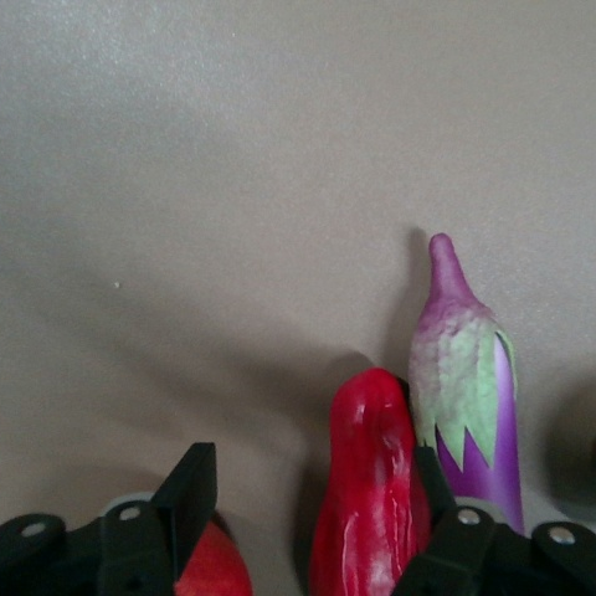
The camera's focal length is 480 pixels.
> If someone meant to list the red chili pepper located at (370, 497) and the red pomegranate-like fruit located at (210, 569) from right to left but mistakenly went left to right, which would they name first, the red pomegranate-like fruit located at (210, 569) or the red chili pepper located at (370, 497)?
the red pomegranate-like fruit
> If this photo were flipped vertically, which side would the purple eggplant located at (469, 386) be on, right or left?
right
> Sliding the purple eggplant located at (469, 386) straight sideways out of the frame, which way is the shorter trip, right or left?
right
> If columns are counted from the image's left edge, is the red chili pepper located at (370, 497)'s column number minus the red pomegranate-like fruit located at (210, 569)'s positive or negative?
positive
